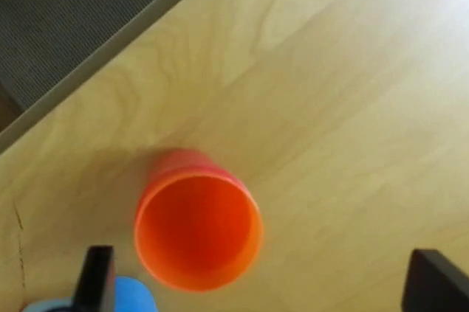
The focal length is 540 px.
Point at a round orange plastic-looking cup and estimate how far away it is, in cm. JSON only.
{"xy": [198, 220], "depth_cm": 40.3}
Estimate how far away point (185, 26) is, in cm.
37.8
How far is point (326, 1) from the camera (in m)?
0.376
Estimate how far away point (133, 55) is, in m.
0.383
